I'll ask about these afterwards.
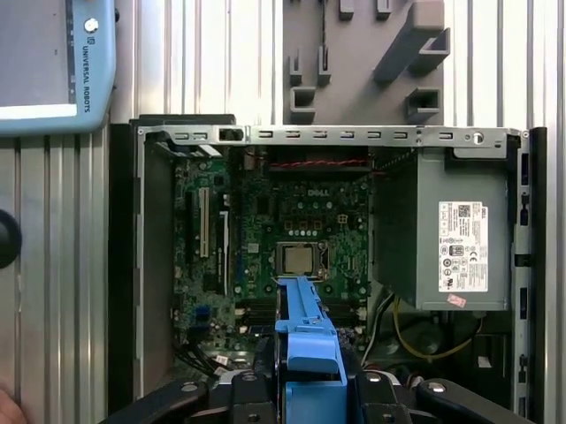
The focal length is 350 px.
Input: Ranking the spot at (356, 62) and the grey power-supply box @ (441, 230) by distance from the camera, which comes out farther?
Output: the spot at (356, 62)
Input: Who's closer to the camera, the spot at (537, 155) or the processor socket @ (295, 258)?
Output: the spot at (537, 155)
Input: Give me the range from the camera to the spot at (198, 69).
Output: 0.455 metres
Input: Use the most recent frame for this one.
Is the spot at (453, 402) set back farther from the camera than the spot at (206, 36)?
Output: no
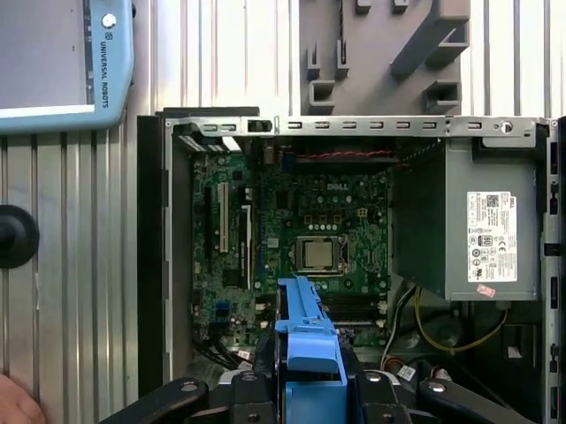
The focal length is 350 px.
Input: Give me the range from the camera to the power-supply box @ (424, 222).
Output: 0.343 metres
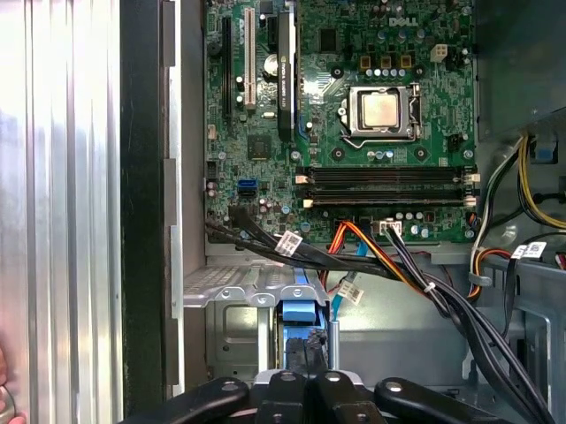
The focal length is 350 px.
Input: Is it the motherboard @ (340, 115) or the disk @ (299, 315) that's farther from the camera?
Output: the motherboard
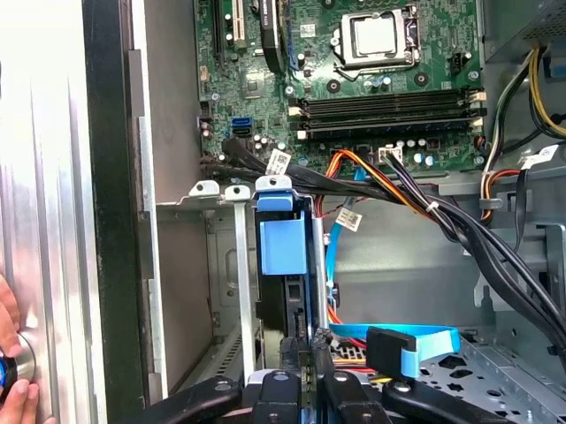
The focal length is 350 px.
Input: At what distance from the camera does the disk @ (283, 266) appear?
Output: 0.169 metres
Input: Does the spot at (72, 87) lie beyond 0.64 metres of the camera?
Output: no
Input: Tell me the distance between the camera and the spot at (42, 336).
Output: 0.348 metres
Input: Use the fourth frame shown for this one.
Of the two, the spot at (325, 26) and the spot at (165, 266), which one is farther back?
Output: the spot at (325, 26)
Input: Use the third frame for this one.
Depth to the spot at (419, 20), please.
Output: 0.318 metres
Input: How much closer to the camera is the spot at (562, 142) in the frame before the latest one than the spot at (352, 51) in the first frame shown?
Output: 0.117 metres
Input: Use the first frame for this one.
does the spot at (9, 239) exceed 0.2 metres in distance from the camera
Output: yes
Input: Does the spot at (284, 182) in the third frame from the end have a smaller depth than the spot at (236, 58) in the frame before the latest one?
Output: no
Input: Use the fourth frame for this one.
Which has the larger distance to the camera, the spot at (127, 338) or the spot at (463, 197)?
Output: the spot at (463, 197)
